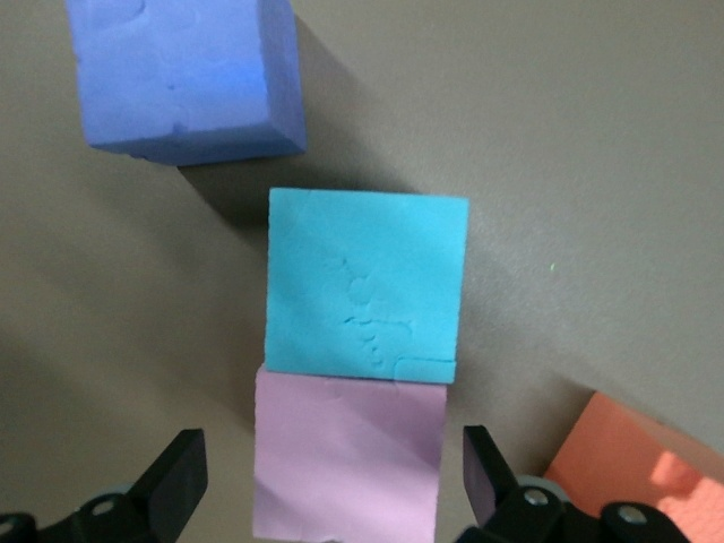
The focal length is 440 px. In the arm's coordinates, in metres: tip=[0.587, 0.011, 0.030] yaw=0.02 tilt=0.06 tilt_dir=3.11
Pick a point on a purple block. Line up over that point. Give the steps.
Purple block: at (351, 447)
Spot straight below the gripper: (335, 432)
Offset right in the image ~ 0.008 m
Offset up in the image ~ 0.007 m (measured parallel to the ground, though from here the point appears below the landing spot)
Image right, in the arm's axes = (cos(yaw), sin(yaw)) = (cos(0.02), sin(0.02)) = (1.000, 0.020)
Image up, in the arm's axes = (-sin(yaw), cos(yaw)) = (-0.020, 1.000)
Move = offset right * image right + offset up * image up = 0.008 * (1.000, 0.020) + 0.007 * (-0.020, 1.000) = (0.008, 0.007) m
New position = tip + move = (0.587, 0.011) + (0.008, 0.007) = (0.595, 0.018) m
Length of the move = sqrt(0.008**2 + 0.007**2) = 0.011 m
Lined up already (within 0.02 m)? 0.011 < 0.02, so yes
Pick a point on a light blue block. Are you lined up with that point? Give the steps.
Light blue block: at (365, 265)
Spot straight below the gripper: (335, 432)
Offset right in the image ~ 0.013 m
Offset up in the image ~ 0.065 m
Image right, in the arm's axes = (cos(yaw), sin(yaw)) = (cos(0.02), sin(0.02)) = (1.000, 0.020)
Image up, in the arm's axes = (-sin(yaw), cos(yaw)) = (-0.020, 1.000)
Move = offset right * image right + offset up * image up = 0.013 * (1.000, 0.020) + 0.065 * (-0.020, 1.000) = (0.012, 0.065) m
New position = tip + move = (0.587, 0.011) + (0.012, 0.065) = (0.599, 0.076) m
Length of the move = sqrt(0.012**2 + 0.065**2) = 0.066 m
Lined up (within 0.02 m)? 0.066 >= 0.02, so no
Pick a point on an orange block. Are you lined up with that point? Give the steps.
Orange block: at (617, 457)
Spot straight below the gripper: (335, 432)
Offset right in the image ~ 0.105 m
Offset up in the image ~ -0.010 m
Image right, in the arm's axes = (cos(yaw), sin(yaw)) = (cos(0.02), sin(0.02)) = (1.000, 0.020)
Image up, in the arm's axes = (-sin(yaw), cos(yaw)) = (-0.020, 1.000)
Move = offset right * image right + offset up * image up = 0.105 * (1.000, 0.020) + (-0.010) * (-0.020, 1.000) = (0.105, -0.008) m
New position = tip + move = (0.587, 0.011) + (0.105, -0.008) = (0.692, 0.003) m
Length of the move = sqrt(0.105**2 + (-0.008)**2) = 0.105 m
Lined up (within 0.02 m)? 0.105 >= 0.02, so no
